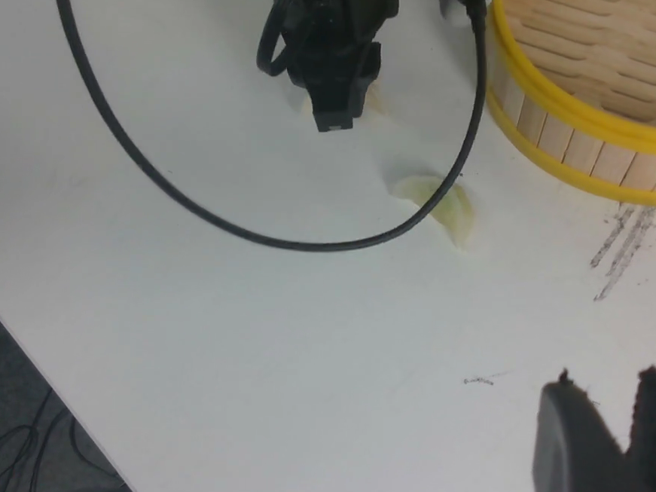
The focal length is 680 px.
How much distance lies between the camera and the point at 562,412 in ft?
0.32

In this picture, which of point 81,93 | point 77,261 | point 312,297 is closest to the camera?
point 312,297

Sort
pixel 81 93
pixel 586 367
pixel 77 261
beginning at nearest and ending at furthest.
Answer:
pixel 586 367 → pixel 77 261 → pixel 81 93

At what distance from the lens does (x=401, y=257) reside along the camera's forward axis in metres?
0.44

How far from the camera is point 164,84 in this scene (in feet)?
1.74

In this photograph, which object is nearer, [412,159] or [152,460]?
[152,460]

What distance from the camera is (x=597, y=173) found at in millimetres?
423

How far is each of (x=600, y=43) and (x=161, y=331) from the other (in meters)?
0.34

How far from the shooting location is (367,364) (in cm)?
40.8

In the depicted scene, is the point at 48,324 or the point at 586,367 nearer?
the point at 586,367

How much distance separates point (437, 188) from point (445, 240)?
0.04m

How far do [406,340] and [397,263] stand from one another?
5.2 cm

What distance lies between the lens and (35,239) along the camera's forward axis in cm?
48.1

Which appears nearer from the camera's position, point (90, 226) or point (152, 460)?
point (152, 460)

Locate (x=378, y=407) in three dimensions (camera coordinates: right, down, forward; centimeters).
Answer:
(2.9, 9.4, 39.5)

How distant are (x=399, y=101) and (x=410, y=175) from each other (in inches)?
2.53

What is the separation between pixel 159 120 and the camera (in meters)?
0.52

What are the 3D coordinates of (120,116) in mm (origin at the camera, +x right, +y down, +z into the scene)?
(-157, -98, 523)

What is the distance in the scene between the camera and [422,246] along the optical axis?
43.9 cm

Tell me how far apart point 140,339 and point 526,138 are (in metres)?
0.28

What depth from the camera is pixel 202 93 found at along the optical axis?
1.714 feet

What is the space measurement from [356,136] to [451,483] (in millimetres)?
241

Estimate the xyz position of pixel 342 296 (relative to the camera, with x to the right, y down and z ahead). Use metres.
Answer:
(0.009, 0.032, 0.430)
